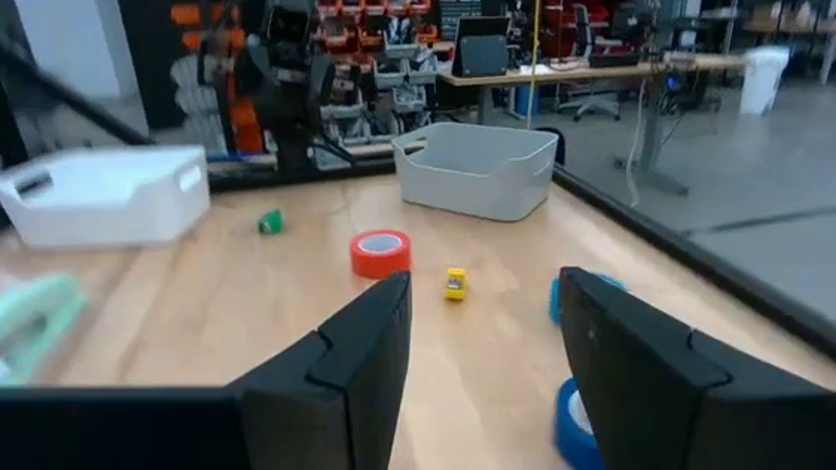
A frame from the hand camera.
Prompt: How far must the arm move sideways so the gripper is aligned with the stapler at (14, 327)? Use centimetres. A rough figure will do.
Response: To be in line with the stapler at (14, 327), the fingertips should slide 33 cm left.

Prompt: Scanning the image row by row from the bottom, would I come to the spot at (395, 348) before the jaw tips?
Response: Yes.

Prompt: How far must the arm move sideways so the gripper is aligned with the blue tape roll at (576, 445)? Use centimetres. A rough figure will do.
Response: To be in line with the blue tape roll at (576, 445), the fingertips should slide 7 cm right.

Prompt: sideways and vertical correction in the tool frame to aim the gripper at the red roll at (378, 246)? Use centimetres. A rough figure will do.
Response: The alignment correction needed for the red roll at (378, 246) in the tool frame is 7 cm left and 15 cm down.

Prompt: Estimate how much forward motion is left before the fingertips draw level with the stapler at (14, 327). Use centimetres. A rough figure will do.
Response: The approach depth from the fingertips to the stapler at (14, 327) is about 20 cm.

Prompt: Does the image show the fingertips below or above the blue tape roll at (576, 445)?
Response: In the image, the fingertips are above the blue tape roll at (576, 445).

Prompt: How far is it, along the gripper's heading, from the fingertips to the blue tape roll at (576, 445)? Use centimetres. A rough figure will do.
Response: The approach depth from the fingertips to the blue tape roll at (576, 445) is about 11 cm.

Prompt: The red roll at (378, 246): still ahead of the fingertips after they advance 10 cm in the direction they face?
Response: Yes

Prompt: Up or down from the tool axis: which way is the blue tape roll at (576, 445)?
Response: In the gripper frame, pointing straight at the blue tape roll at (576, 445) requires the gripper to move down.

